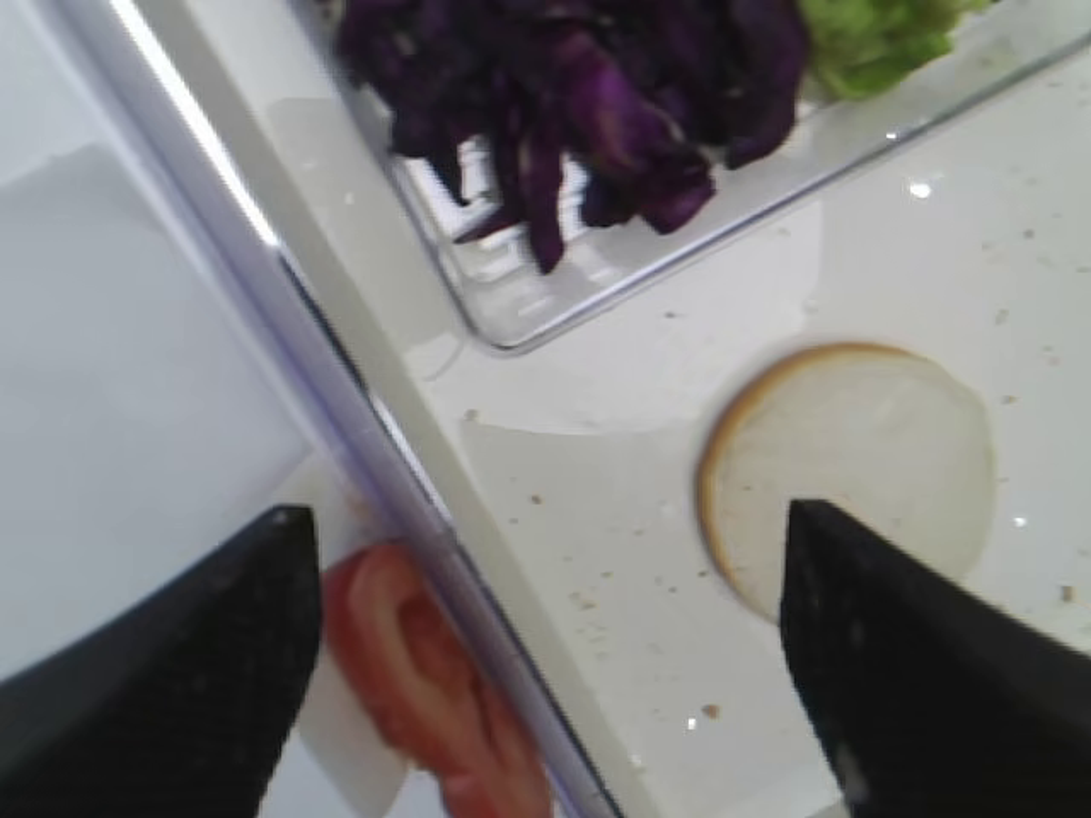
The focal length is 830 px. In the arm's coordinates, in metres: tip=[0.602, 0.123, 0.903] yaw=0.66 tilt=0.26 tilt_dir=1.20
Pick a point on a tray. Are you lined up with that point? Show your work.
Tray: pixel (517, 307)
Going straight down, the gripper lands at: (454, 373)
Gap right in the image: about 0.018 m
Gap up in the image: about 0.018 m
Image right, in the arm's axes = (cos(yaw), sin(yaw)) = (cos(0.66), sin(0.66)) = (0.790, 0.613)
Image up, in the arm's axes = (-sin(yaw), cos(yaw)) = (-0.613, 0.790)
Move = gap right * image right + gap up * image up = 0.018 * (0.790, 0.613) + 0.018 * (-0.613, 0.790) = (0.003, 0.025) m
New position = tip + move = (0.602, 0.123) + (0.003, 0.025) = (0.605, 0.148) m
Length of the move = sqrt(0.003^2 + 0.025^2) = 0.025 m
Lined up (within 0.02 m)? 0.025 >= 0.02, so no
